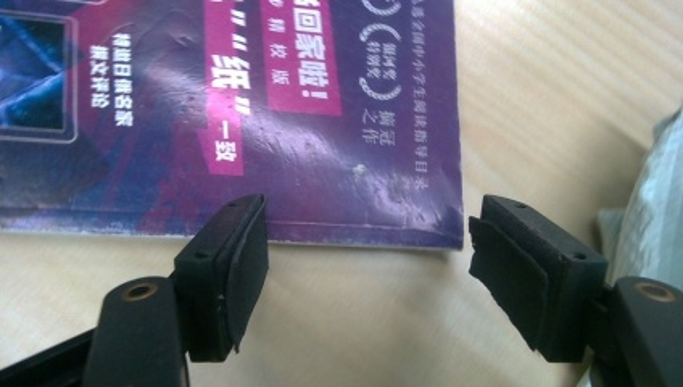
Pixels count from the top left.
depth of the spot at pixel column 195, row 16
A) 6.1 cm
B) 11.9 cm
B) 11.9 cm
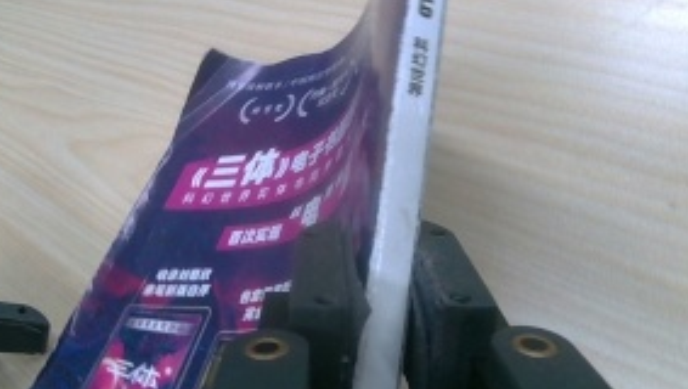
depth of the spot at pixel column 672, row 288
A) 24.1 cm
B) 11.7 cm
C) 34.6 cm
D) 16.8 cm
D) 16.8 cm
